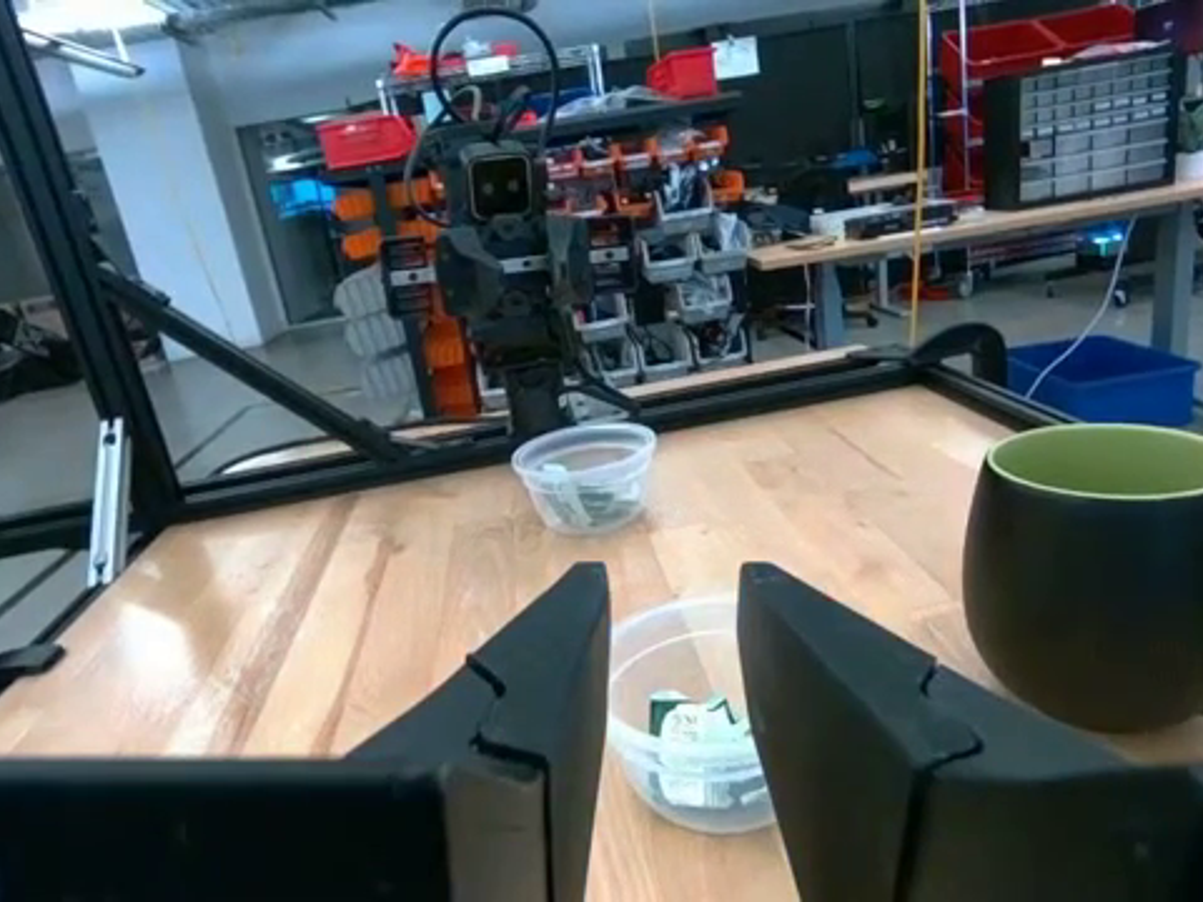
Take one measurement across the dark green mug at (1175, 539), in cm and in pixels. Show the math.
Physical span ≈ 11.4 cm
Edge pixels: (1175, 432), (1175, 722)
Span in pixels = 722 - 432 = 290 px
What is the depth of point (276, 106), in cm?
480.6
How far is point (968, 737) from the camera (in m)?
0.061
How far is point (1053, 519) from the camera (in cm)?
29.3
